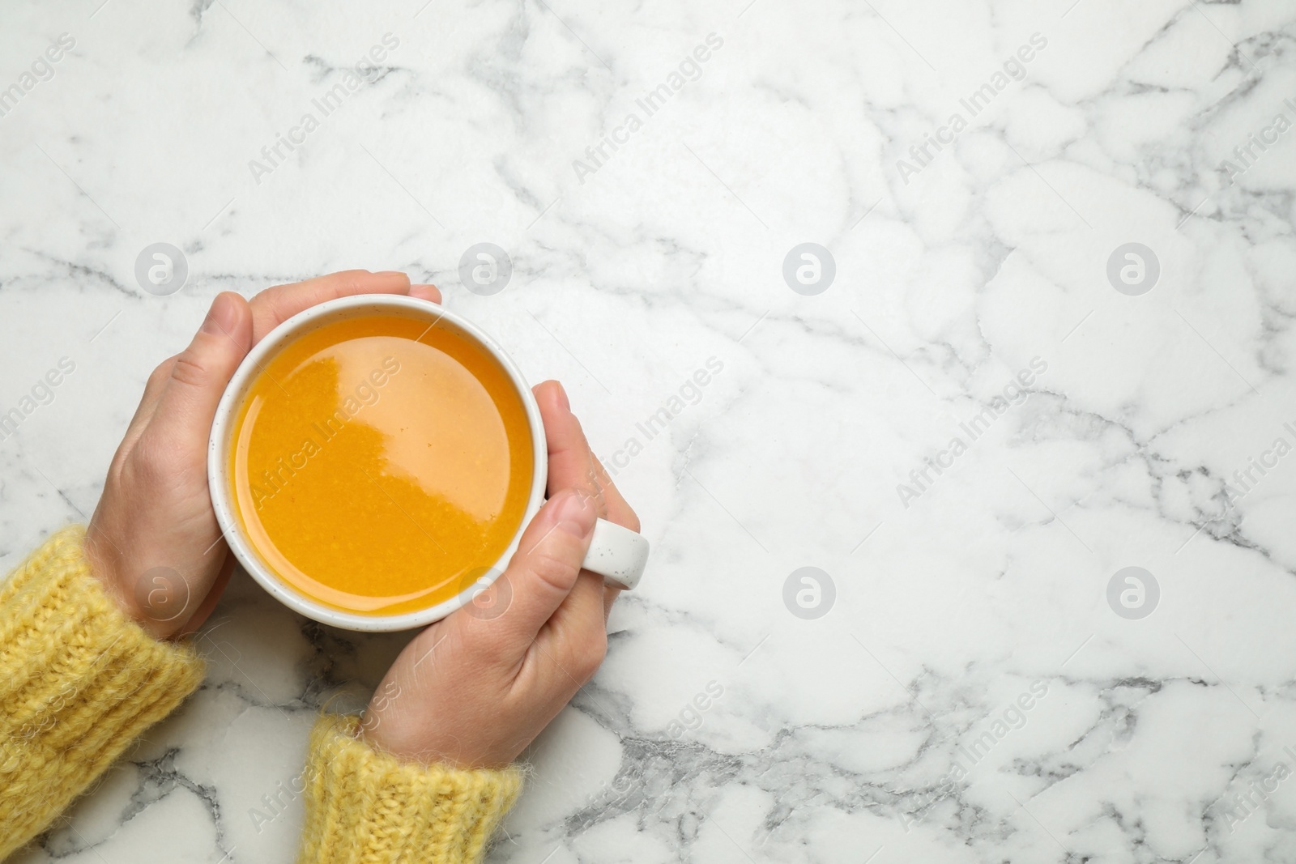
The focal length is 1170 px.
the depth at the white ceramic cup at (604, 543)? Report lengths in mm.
Depth: 384 millimetres.
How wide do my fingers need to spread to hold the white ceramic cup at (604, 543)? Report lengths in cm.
Approximately 10.5 centimetres.
